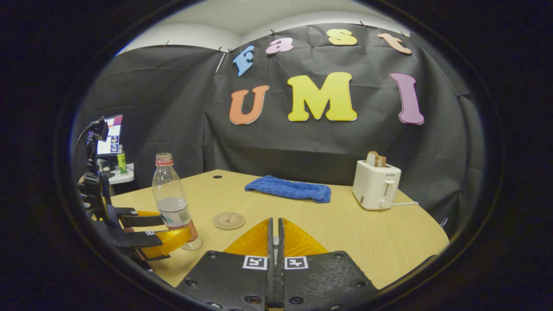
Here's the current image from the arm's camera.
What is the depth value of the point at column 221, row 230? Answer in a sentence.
It's about 11.3 inches away.

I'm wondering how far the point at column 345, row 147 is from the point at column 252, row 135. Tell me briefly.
Straight line: 21.1 inches.

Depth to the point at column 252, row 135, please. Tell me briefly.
Somewhere near 32.6 inches.

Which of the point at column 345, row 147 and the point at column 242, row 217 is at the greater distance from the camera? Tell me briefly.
The point at column 345, row 147, by depth.

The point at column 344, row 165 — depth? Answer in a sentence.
Its depth is about 23.8 inches.

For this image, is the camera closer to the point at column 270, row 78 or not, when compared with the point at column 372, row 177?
no

